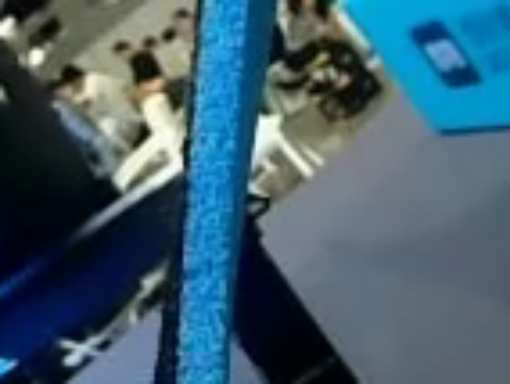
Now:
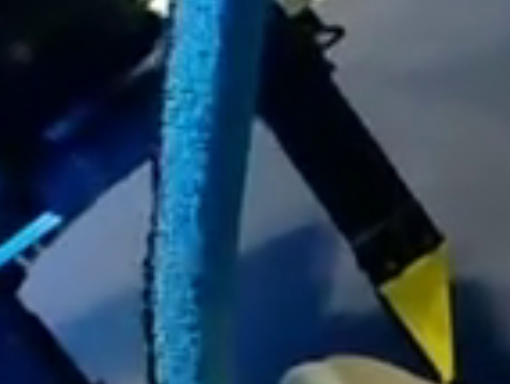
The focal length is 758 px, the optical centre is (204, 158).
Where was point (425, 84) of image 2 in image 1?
[393, 258]
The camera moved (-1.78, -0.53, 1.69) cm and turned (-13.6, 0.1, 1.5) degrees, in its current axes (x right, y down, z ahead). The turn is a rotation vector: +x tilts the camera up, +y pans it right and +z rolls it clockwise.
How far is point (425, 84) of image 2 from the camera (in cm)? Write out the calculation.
Match in image 1: (393, 258)
Lens distortion: too large to triangulate
Depth ≈ 46.8 cm
